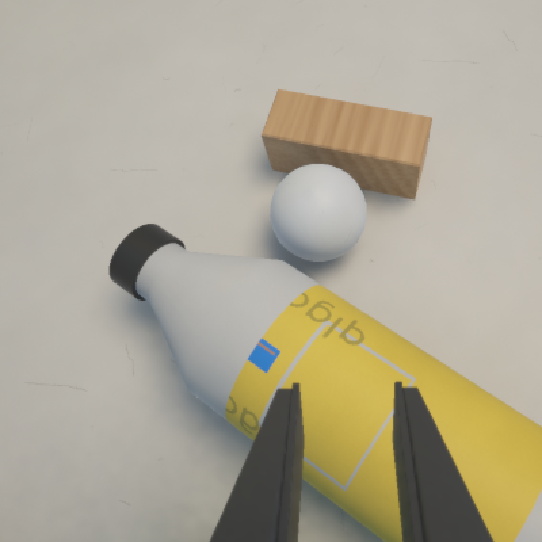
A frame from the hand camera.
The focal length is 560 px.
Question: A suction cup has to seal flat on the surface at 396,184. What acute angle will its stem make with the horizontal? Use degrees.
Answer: 0

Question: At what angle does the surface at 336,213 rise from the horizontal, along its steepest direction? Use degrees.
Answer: 37

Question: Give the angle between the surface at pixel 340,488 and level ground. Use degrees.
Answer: 55

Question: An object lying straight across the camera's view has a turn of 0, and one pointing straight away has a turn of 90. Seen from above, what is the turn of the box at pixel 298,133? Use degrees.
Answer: 18

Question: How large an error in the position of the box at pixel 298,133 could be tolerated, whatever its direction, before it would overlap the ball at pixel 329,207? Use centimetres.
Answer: 0.5

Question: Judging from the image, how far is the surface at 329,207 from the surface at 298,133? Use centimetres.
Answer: 4.5

